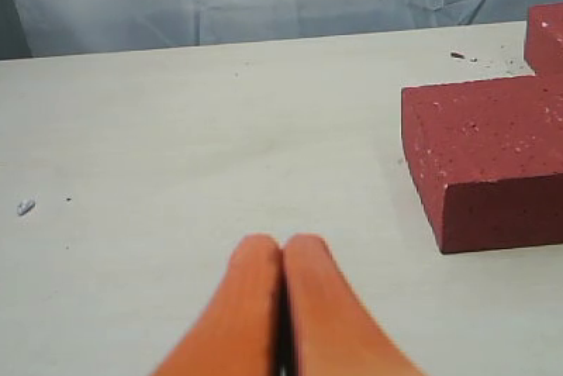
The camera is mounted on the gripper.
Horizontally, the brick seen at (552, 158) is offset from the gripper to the right.
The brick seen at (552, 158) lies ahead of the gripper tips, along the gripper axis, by 252 millimetres.
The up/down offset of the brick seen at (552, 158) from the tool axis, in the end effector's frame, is 92 millimetres down.
